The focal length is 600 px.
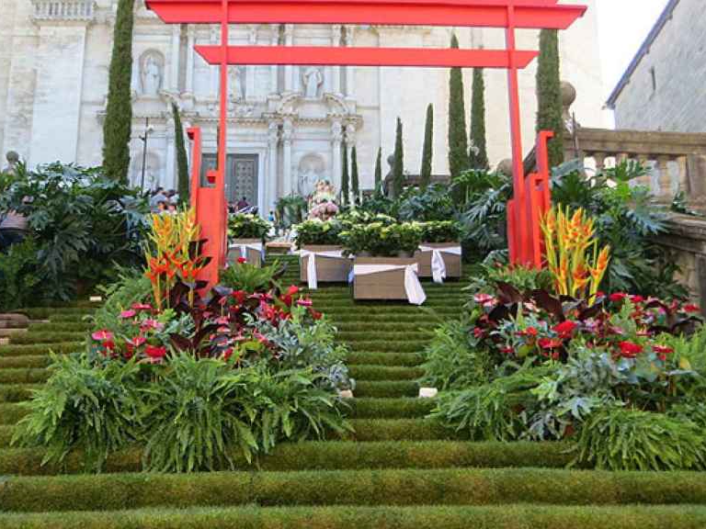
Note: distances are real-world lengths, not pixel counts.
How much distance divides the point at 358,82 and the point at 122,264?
19.9 metres

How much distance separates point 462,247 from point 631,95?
18153 mm

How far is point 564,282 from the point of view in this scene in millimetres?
5073

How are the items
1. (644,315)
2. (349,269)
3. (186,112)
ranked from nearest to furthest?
(644,315) < (349,269) < (186,112)

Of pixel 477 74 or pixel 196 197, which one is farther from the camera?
pixel 477 74

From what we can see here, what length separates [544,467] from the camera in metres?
3.57

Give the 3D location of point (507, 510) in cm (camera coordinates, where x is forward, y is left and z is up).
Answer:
(304, -78, -125)

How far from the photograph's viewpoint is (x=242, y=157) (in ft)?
80.6

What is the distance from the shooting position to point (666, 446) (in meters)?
3.43

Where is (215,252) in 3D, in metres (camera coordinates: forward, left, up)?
(5.54, 1.28, 0.12)

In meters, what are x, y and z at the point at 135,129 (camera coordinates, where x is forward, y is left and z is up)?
(23.62, 8.65, 5.35)

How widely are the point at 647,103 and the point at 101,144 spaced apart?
68.9ft

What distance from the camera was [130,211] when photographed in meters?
7.74

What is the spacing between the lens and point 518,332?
426 cm

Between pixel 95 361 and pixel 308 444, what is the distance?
1593mm

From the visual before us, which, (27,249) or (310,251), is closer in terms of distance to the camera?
(27,249)

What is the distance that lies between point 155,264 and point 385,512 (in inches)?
115

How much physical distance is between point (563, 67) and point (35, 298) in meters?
27.0

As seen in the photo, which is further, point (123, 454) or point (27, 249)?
point (27, 249)

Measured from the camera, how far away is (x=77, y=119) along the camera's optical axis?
24061 millimetres

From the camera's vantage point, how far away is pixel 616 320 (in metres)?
4.41

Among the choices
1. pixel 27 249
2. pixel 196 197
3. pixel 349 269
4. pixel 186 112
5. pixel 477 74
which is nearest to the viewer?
pixel 196 197

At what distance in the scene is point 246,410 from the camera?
11.7ft
